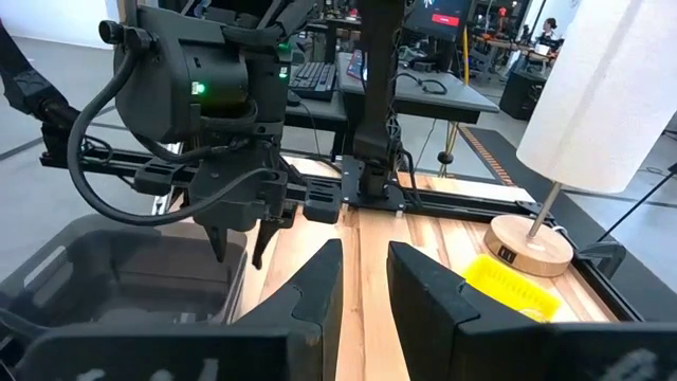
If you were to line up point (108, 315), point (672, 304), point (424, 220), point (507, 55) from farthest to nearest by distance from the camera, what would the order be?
point (507, 55) > point (672, 304) > point (424, 220) > point (108, 315)

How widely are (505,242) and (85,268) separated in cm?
61.5

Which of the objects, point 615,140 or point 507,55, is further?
point 507,55

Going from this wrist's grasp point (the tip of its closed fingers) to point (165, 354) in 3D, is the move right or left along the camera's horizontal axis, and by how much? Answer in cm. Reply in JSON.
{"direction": "left", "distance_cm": 2.8}

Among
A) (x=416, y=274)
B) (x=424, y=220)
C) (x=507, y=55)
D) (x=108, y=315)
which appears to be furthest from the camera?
(x=507, y=55)

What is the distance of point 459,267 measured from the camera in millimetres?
559

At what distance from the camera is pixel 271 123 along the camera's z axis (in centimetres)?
26.5

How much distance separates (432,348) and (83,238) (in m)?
0.484

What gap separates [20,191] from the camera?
1936 mm

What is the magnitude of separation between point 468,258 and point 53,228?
2.022 metres

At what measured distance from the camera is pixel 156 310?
40.3 centimetres

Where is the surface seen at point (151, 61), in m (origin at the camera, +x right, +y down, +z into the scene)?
(-0.106, -0.074, 0.194)

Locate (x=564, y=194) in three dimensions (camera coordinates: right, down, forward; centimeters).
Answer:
(186.9, 1.7, 279.0)

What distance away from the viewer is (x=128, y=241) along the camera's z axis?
1.441 ft

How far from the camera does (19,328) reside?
12.44 inches

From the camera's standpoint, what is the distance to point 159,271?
43.9 cm

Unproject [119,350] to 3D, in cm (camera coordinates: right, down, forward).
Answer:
(-2.2, 1.6, 3.4)

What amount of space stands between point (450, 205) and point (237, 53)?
0.560 m

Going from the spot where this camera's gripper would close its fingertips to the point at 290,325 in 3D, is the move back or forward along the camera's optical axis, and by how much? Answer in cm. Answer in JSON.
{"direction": "back", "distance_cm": 5.2}

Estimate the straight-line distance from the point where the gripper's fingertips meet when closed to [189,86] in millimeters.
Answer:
152

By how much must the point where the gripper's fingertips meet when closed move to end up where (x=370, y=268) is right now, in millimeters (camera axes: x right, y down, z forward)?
(41, 98, 413)

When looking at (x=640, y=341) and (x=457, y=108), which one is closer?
(x=640, y=341)

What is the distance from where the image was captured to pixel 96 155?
686 millimetres

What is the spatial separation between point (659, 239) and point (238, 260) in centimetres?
307.9

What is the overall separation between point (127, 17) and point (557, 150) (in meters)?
0.518

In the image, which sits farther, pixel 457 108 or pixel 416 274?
pixel 457 108

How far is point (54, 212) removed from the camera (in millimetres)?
1827
